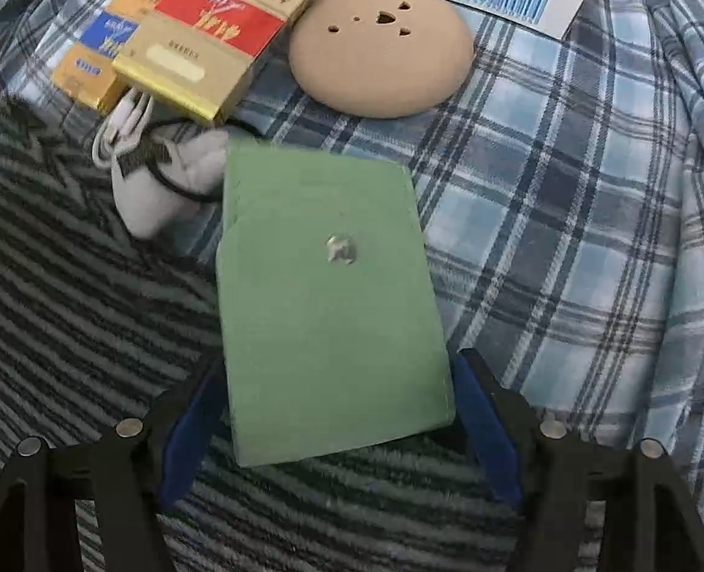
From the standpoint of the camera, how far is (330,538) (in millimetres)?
93

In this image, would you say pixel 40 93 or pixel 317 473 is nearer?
pixel 317 473

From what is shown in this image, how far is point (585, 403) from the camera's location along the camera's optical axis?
123 millimetres

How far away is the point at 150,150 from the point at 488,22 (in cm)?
16.9

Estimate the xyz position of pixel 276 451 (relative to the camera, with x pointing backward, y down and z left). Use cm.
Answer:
(-9.3, 4.5, 2.0)

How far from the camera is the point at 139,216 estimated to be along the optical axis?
11.3cm

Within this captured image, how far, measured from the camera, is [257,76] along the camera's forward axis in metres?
0.150

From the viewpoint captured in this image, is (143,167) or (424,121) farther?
(424,121)

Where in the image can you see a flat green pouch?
[330,299]

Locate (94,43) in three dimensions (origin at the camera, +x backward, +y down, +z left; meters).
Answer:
(-0.137, -0.130, 0.141)

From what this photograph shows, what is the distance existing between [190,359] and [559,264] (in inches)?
5.40

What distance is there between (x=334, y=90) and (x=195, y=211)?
7.1 centimetres

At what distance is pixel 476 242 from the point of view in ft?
0.440

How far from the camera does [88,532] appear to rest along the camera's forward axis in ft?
0.352

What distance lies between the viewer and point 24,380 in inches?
4.29

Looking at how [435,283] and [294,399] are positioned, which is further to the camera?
[435,283]

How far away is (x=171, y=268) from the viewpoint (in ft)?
0.401

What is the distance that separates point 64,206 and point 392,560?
0.176 m
